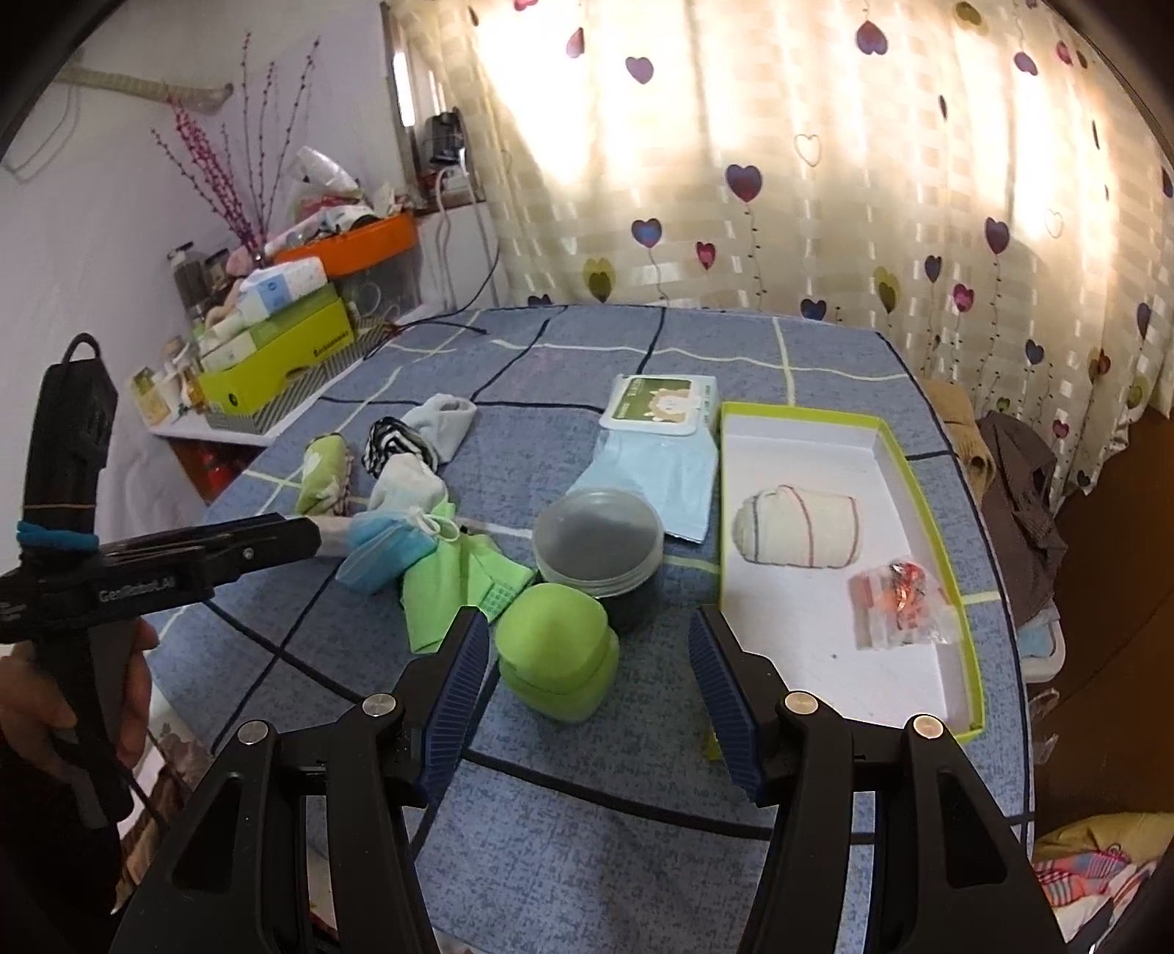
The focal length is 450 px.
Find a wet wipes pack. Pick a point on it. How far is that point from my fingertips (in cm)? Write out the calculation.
Where the fingertips would meet: pixel (589, 623), depth ~ 12.9 cm
Wet wipes pack: pixel (654, 478), depth ~ 27.5 cm
Forward = object depth - fingertip depth = 27.5 - 12.9 = 14.6 cm
Right of the fingertips ~ 4.1 cm
Down from the fingertips ~ -4.9 cm
Total distance = sqrt(forward**2 + right**2 + down**2) = sqrt(14.6**2 + 4.1**2 + (-4.9)**2) = 15.9 cm
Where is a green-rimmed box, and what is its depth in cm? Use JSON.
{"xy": [800, 423], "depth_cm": 35.8}
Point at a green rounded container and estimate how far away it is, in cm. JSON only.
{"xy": [558, 654], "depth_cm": 18.8}
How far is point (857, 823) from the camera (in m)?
0.149
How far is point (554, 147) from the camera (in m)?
0.545
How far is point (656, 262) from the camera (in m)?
0.616
